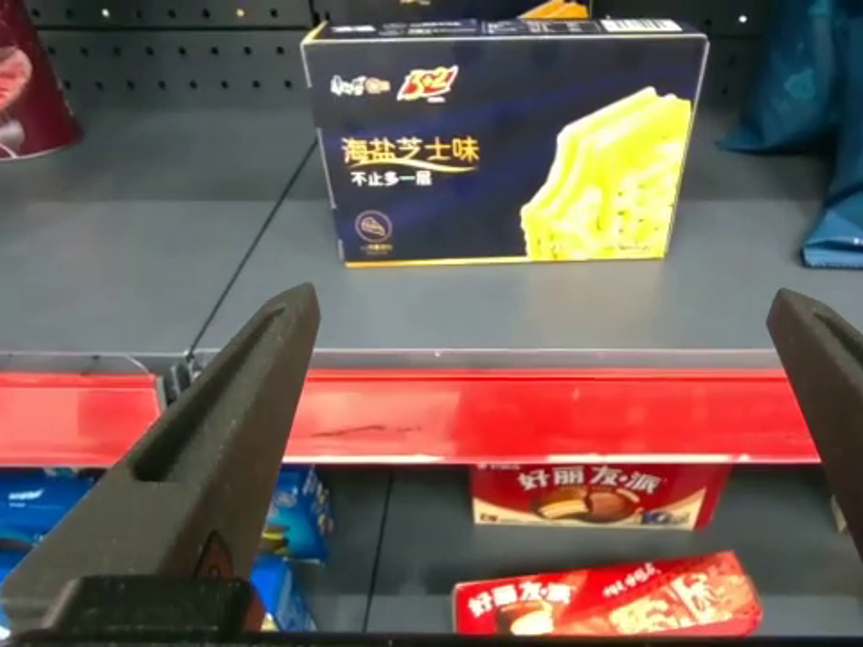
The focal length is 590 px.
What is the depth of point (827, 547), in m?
0.595
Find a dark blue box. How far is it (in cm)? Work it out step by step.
Location: (506, 144)
Edges: (319, 145), (689, 136)
Size in the image = √((689 − 319)² + (145 − 136)²) = 370 px
True size ≈ 15.7 cm
Depth = focal length × true size ÷ size in the image = 590 × 15.7 ÷ 370 = 25.0 cm
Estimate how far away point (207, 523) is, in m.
0.074
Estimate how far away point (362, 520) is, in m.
0.616
